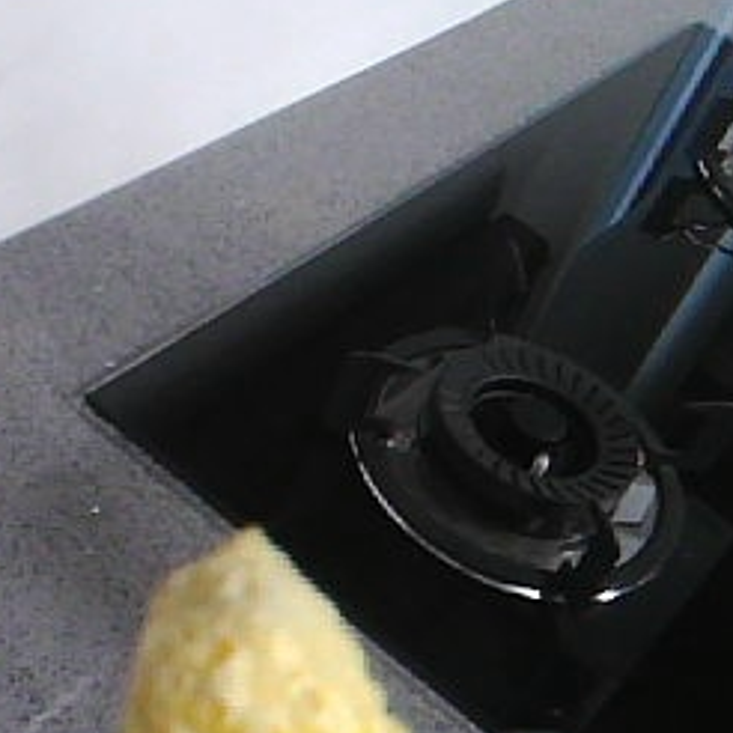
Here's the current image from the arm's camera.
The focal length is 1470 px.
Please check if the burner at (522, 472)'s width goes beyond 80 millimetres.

Yes

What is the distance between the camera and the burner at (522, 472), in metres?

0.694

